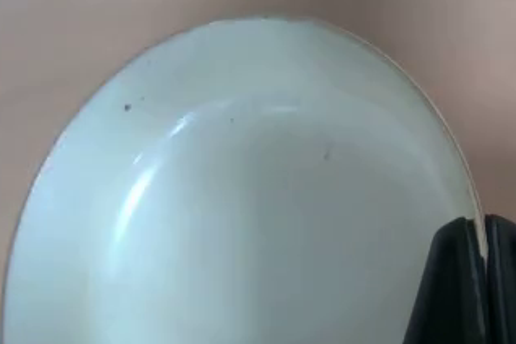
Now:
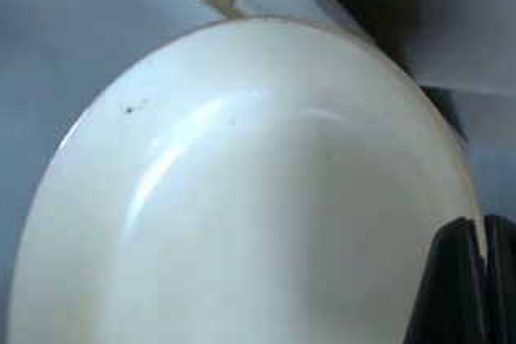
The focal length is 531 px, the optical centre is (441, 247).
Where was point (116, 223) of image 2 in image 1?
moved
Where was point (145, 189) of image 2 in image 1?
moved
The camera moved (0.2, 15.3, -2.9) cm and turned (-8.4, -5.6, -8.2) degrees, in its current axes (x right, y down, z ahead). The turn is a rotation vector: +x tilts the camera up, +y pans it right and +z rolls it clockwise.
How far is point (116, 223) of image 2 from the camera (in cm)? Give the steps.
Same point in image 1: it moved, so can't triangulate
Estimated depth ~ 17.5 cm
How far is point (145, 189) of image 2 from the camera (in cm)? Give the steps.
Same point in image 1: it moved, so can't triangulate
Estimated depth ~ 17.6 cm
